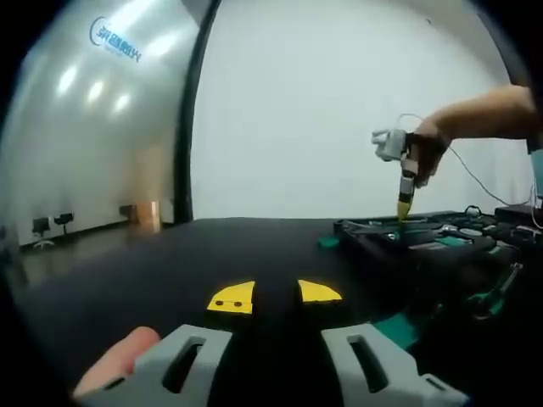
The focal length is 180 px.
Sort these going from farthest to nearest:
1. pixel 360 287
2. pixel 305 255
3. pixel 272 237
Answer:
1. pixel 272 237
2. pixel 305 255
3. pixel 360 287

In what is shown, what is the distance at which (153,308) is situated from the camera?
0.081 meters

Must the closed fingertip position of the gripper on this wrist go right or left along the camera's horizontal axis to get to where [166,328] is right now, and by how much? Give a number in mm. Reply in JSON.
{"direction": "left", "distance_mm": 57}

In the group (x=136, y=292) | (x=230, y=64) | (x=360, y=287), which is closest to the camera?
(x=136, y=292)

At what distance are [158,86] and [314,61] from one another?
2.001 feet

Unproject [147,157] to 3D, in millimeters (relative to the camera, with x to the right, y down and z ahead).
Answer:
(-398, -143, 441)

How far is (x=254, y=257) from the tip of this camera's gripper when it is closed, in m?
0.083

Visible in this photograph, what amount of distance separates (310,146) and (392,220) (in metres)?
0.406

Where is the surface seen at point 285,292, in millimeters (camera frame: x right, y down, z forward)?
(8, 68, 124)

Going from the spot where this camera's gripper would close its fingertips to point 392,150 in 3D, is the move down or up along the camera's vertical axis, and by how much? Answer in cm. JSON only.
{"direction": "up", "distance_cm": 15.1}

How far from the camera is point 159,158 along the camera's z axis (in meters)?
0.506

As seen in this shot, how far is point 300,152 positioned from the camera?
0.606m

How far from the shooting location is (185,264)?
0.166 m

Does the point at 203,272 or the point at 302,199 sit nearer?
the point at 203,272

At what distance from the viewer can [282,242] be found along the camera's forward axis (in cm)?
27.0

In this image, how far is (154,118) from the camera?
0.443 m

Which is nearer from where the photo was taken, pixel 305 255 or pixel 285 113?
pixel 305 255

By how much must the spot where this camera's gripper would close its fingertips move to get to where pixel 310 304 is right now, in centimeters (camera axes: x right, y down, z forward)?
(1.6, -1.2, -6.5)

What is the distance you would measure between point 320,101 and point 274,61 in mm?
270

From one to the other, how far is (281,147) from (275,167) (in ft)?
0.239

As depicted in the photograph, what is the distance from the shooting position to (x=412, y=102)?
531mm

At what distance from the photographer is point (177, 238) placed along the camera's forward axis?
0.266 metres

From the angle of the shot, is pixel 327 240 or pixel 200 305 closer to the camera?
pixel 200 305

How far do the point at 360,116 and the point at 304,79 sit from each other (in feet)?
0.857

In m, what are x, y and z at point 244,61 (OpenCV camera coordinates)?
(-0.131, -0.607, 0.585)

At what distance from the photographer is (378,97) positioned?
552 mm

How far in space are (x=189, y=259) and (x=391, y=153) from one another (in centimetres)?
37.2
